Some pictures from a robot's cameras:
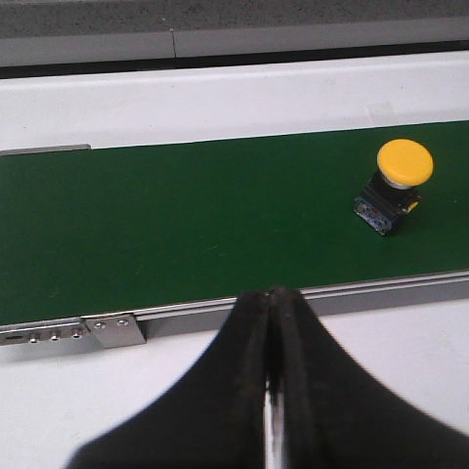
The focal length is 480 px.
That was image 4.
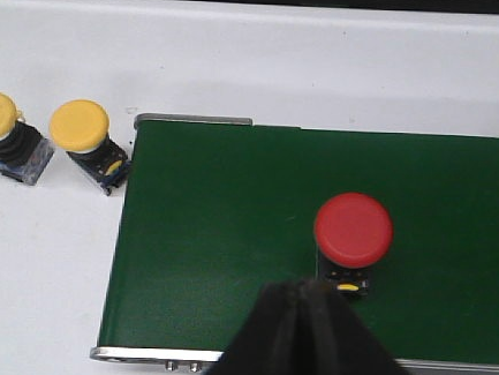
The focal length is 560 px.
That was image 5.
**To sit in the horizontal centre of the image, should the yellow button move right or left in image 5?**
right

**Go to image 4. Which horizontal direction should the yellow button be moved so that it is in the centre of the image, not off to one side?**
left

